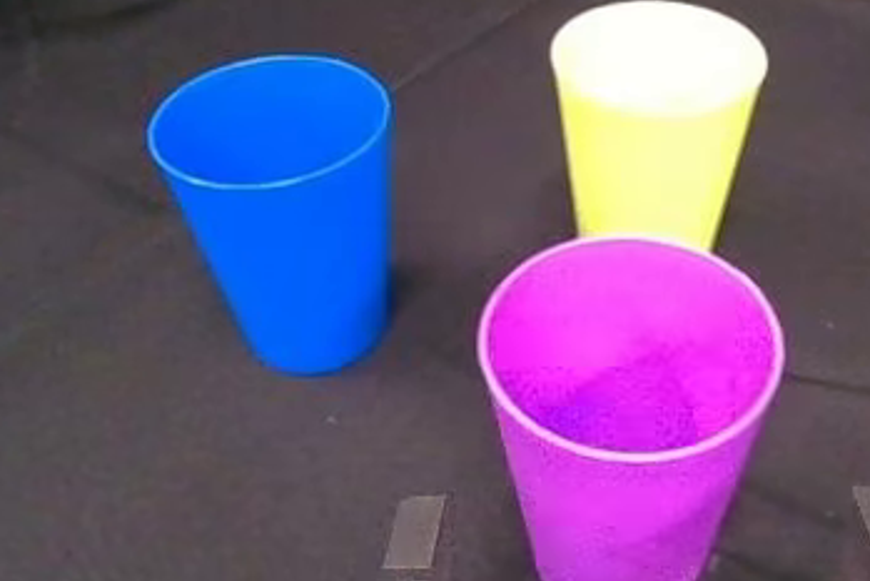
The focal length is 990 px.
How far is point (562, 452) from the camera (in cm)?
18.4
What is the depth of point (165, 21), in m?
0.466
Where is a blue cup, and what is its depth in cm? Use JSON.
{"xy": [275, 208], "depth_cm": 24.7}
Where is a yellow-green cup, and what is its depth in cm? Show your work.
Pixel: (659, 120)
Endpoints: (559, 110), (747, 133)
Apparent size = sqrt((747 - 559)**2 + (133 - 110)**2) = 189 px
Actual size ~ 5.6 cm
Distance from the camera = focal length * actual size / apparent size = 990 * 5.6 / 189 = 29.3 cm
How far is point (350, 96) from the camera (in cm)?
29.0
